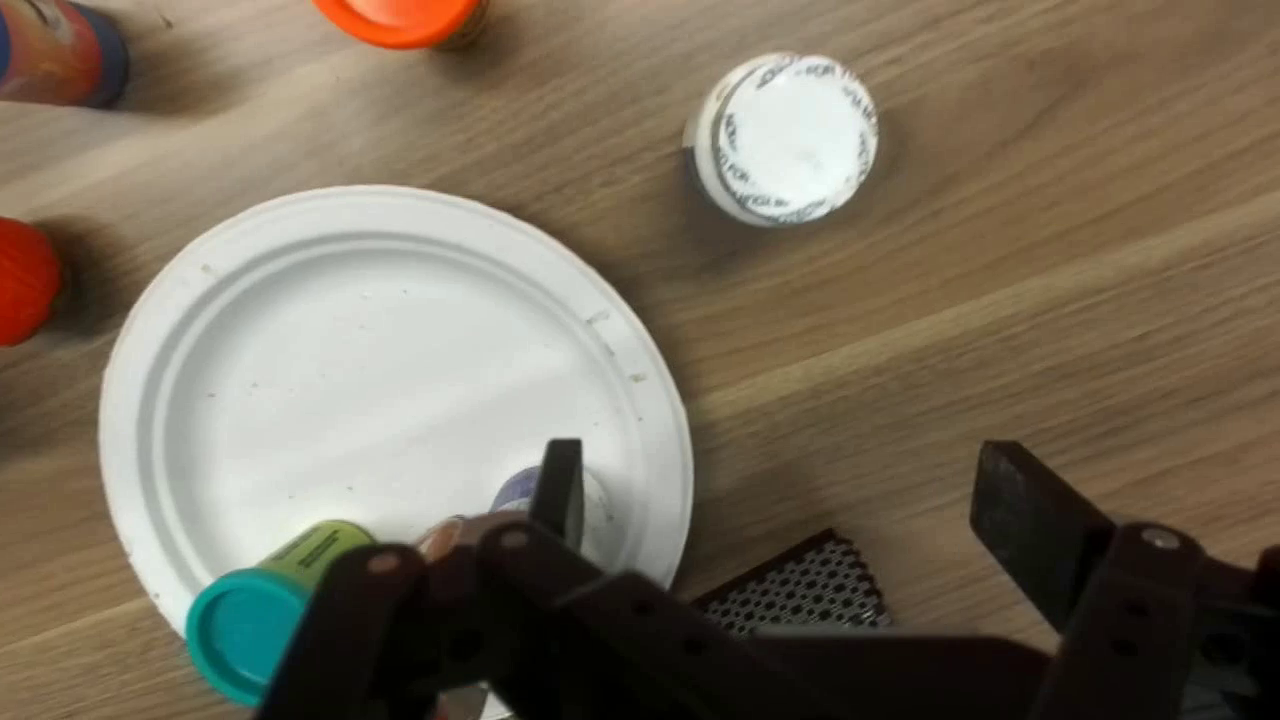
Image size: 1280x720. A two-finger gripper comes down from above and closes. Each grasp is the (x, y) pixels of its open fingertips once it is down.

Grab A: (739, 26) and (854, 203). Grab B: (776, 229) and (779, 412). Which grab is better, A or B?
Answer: A

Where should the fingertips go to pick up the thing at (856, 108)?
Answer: [[769, 260], [770, 26]]

